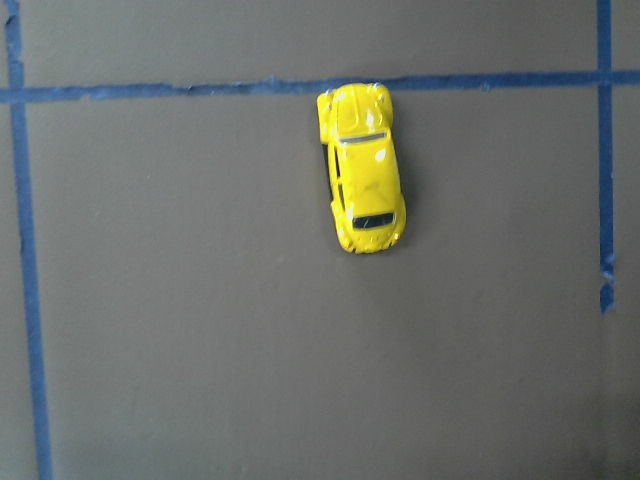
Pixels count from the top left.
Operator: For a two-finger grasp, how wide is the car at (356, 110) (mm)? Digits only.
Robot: 44
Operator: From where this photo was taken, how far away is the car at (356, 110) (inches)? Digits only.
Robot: 11.5
